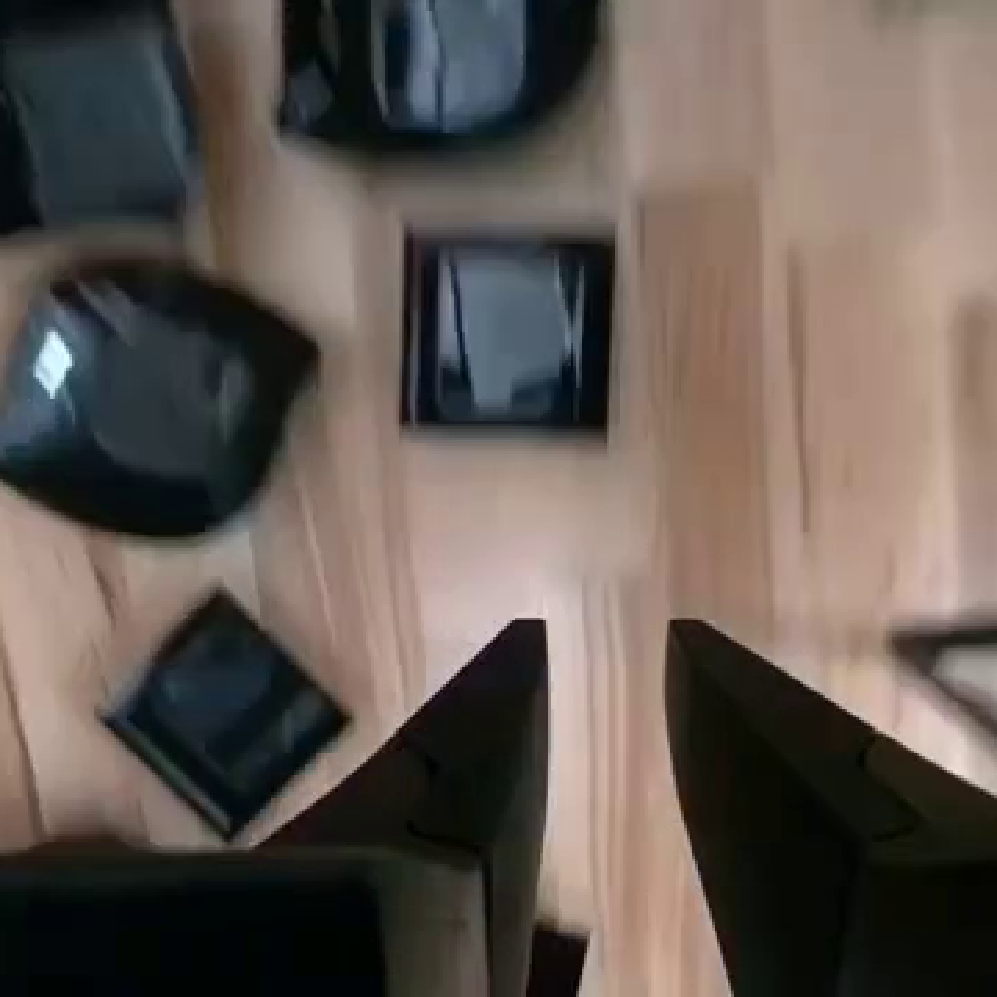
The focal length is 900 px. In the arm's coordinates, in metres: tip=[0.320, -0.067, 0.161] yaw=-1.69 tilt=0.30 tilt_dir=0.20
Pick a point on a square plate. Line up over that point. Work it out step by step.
Square plate: pixel (508, 333)
Going straight down, the gripper lands at: (617, 518)
Offset right in the image ≈ -0.033 m
Offset up in the image ≈ 0.056 m
Image right, in the arm's axes = (cos(yaw), sin(yaw)) = (cos(-1.69), sin(-1.69)) = (-0.119, -0.993)
Image up, in the arm's axes = (-sin(yaw), cos(yaw)) = (0.993, -0.119)
Move = offset right × image right + offset up × image up = -0.033 × (-0.119, -0.993) + 0.056 × (0.993, -0.119) = (0.060, 0.026) m
Target = tip + move = (0.320, -0.067) + (0.060, 0.026) = (0.380, -0.041) m
Distance to move = √(0.060² + 0.026²) = 0.065 m
Lined up before moving (within 0.02 m)? 0.065 ≥ 0.02, so no
